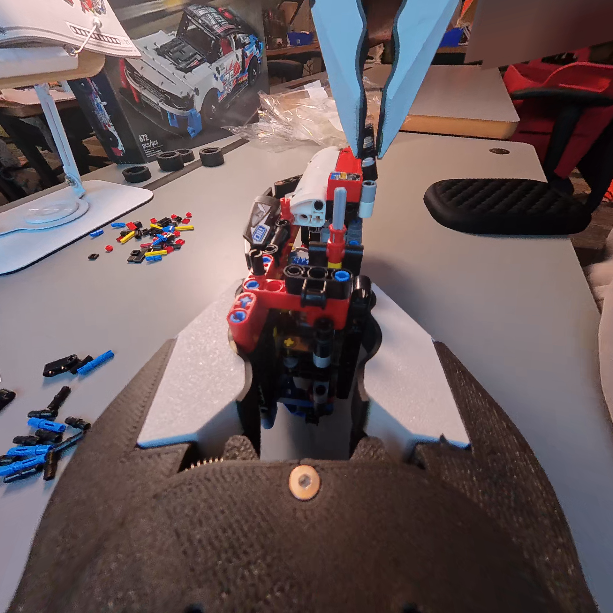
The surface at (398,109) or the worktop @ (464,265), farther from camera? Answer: the worktop @ (464,265)
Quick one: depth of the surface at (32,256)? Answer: approx. 0.295 m
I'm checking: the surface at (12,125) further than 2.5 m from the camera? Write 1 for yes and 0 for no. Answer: 0
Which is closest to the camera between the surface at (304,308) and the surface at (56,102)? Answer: the surface at (304,308)
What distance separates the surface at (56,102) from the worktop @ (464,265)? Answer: approx. 1.812 m
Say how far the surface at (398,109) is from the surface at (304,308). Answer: approx. 0.110 m
